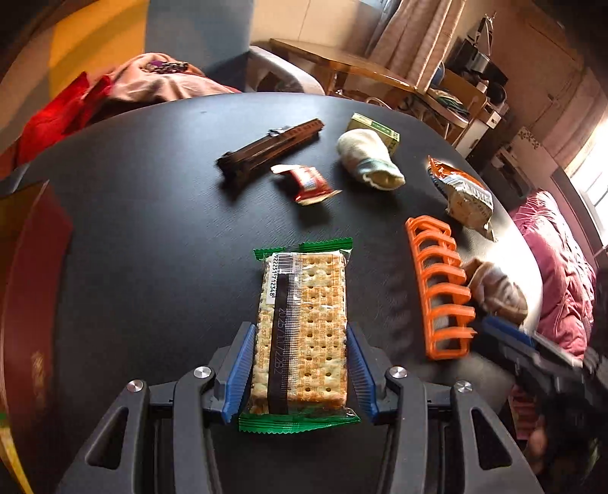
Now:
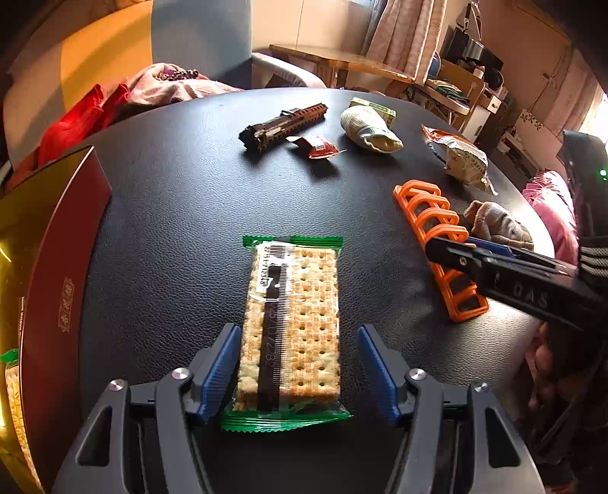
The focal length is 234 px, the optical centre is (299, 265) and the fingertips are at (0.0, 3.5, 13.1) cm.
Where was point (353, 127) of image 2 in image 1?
[351, 158]
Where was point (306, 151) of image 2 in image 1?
[293, 190]
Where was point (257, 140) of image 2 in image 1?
[236, 172]
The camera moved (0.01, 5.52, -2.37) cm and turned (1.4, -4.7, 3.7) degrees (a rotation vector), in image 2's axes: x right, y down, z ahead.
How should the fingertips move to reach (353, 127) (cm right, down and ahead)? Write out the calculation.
Same point in image 1: (351, 158)
Lens distortion: too large to triangulate
Estimated depth ≈ 23.5 cm
Right of the camera ≈ 6.3 cm
Down from the camera ≈ -16.1 cm
Offset = (right, down, depth) − fingertips = (6.3, -16.1, 23.5) − (0.0, 3.5, 13.1) = (6.3, -19.6, 10.4) cm
Between the fingers? no
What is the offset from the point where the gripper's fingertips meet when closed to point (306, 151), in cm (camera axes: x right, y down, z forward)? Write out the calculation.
Same point in image 1: (293, 190)
Lens distortion: too large to triangulate
Estimated depth ≈ 22.1 cm
Right of the camera ≈ 0.8 cm
Down from the camera ≈ -11.7 cm
Offset = (right, down, depth) − fingertips = (0.8, -11.7, 22.1) − (0.0, 3.5, 13.1) = (0.8, -15.2, 9.0) cm
Between the fingers? no
